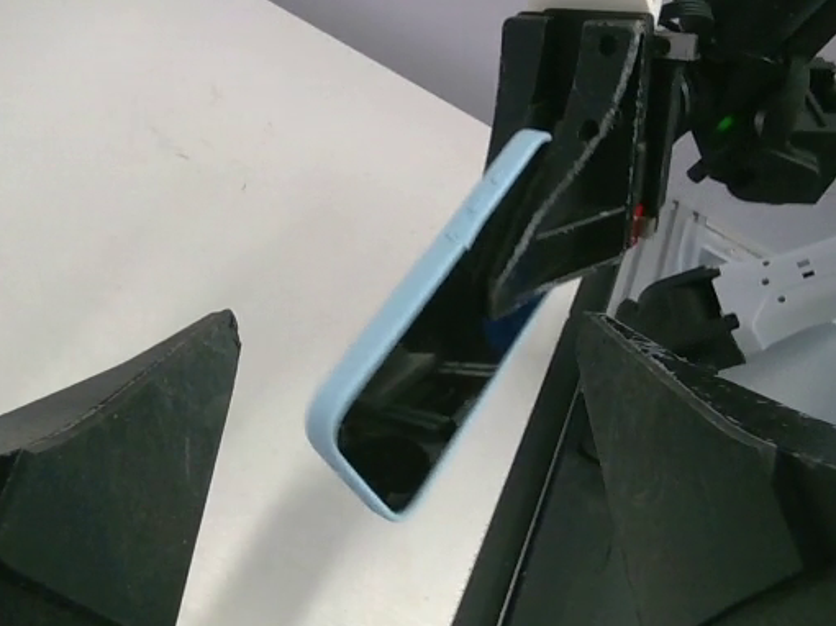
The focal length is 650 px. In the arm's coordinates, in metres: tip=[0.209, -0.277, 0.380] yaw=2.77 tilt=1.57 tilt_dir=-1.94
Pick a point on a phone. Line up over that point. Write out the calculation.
Phone: at (397, 402)
Going straight down, the gripper lands at: (347, 436)
Error right in the image ≈ 0.016 m
Error up in the image ≈ 0.016 m
Image right, in the arm's axes = (cos(yaw), sin(yaw)) = (cos(2.77), sin(2.77)) = (-0.932, 0.363)
Image up, in the arm's axes = (-sin(yaw), cos(yaw)) = (-0.363, -0.932)
Move = error right · image right + error up · image up = 0.016 · (-0.932, 0.363) + 0.016 · (-0.363, -0.932) = (-0.021, -0.009) m
Target = tip + move = (0.209, -0.277) + (-0.021, -0.009) = (0.188, -0.286) m
Length of the move = √((-0.021)² + (-0.009)²) = 0.023 m
Lined up to begin with (within 0.02 m)? 0.023 ≥ 0.02, so no
